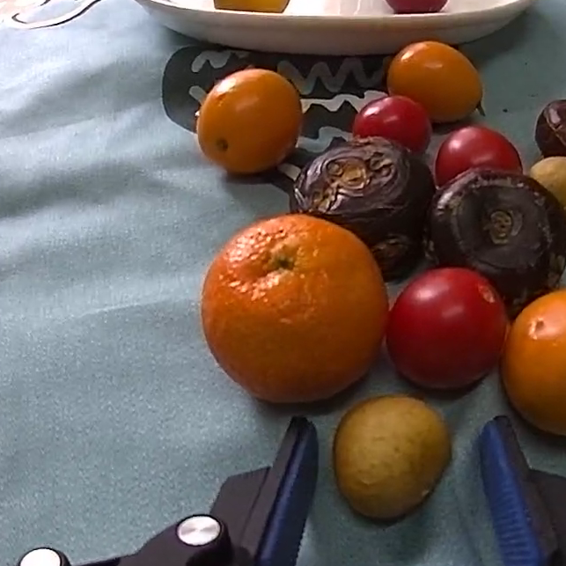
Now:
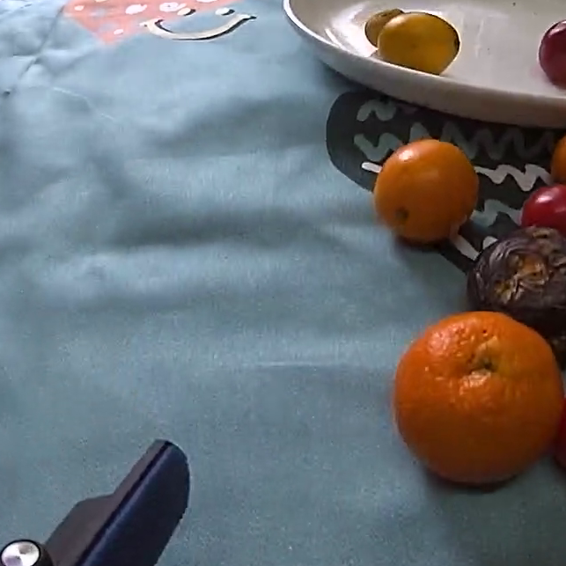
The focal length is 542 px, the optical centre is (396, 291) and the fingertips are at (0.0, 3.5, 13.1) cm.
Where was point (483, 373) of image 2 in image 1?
[279, 272]
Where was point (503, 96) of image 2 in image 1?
[333, 23]
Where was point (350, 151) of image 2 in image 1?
[185, 102]
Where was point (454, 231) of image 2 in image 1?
[281, 157]
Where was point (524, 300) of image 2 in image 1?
[345, 207]
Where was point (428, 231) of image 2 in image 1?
[253, 161]
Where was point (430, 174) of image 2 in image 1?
[250, 102]
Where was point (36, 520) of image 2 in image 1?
out of view
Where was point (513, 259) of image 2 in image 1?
[332, 168]
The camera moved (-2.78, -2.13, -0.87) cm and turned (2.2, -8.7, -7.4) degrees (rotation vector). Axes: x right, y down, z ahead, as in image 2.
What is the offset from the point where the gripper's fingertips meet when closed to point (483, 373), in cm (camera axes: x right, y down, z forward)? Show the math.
Match in image 1: (279, 272)
Lens distortion: small
With the camera's turn undone = (279, 272) rotated by (-2.2, 8.7, 7.4) degrees = (365, 284)
Disparity in x = 365 - 483 = -118 px
Pixels from centre = 365 - 396 = -31 px
Depth = (focal length · move right - pixels from centre · move ahead) / disparity = (542 · (-2.78) - (-31) · (-0.87)) / (-118) = (-1506.76 - 26.97) / (-118) = -1533.73 / (-118) = 13.0 cm
Right of the camera = (x - centre x) · depth / focal length = (483 - 396) · 13.0 / 542 = 2.1 cm
Down from the camera = (y - centre y) · depth / focal length = (373 - 291) · 13.0 / 542 = 2.0 cm
Offset = (right, down, depth) - fingertips = (2.1, 2.0, 13.0) - (0.0, 3.5, 13.1) = (2.1, -1.5, -0.1) cm
If I closed now, would that point be between the fingertips? maybe
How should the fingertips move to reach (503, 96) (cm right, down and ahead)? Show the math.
Match in image 1: (333, 23)
Lens distortion: too large to triangulate
Estimated depth ≈ 22.1 cm
Right of the camera ≈ 4.6 cm
Down from the camera ≈ -8.5 cm
Offset = (right, down, depth) - fingertips = (4.6, -8.5, 22.1) - (0.0, 3.5, 13.1) = (4.6, -12.0, 9.0) cm
If I closed now, would that point be between the fingertips? no
